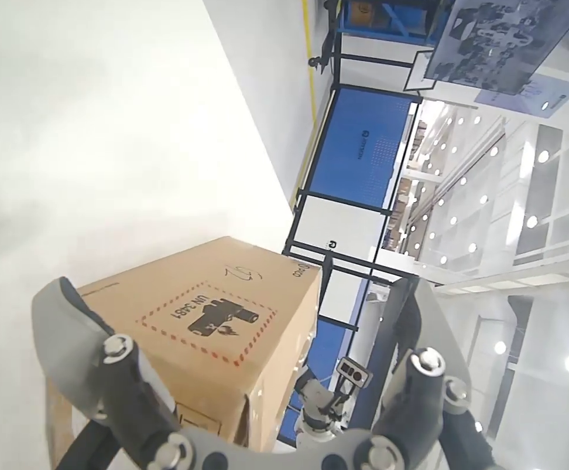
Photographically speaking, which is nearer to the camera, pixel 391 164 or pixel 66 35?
pixel 66 35

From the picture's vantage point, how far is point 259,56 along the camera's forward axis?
1.788m

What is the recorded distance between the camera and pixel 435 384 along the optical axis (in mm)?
73

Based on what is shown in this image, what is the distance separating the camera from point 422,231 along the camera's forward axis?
6.544 meters

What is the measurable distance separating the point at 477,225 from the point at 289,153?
5.287 meters

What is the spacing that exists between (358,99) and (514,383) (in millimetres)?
5532

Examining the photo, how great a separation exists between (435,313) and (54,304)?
0.132 m

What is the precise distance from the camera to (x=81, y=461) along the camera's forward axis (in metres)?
0.066

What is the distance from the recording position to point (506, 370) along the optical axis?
4928mm

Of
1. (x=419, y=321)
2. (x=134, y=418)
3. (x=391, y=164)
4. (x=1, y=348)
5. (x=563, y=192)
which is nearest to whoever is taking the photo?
(x=134, y=418)

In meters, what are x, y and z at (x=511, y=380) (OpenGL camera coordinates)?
(4.186, -2.619, -4.767)

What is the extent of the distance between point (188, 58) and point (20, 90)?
0.531 ft

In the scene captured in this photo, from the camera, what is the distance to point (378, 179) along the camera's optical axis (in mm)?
3354

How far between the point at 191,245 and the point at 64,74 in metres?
0.214

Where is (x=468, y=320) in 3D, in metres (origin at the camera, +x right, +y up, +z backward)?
(4.038, -1.857, -5.962)

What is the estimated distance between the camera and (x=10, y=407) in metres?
0.158

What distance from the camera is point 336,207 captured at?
3414 millimetres

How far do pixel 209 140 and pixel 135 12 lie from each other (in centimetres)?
14.5

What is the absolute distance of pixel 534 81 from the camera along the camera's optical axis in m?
2.779

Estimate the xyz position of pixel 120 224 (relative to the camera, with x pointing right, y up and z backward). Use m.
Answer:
(-0.138, 0.009, -0.231)

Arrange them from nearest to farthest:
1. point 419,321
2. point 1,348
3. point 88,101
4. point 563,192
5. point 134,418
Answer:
point 134,418
point 419,321
point 1,348
point 88,101
point 563,192

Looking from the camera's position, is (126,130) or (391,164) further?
(391,164)
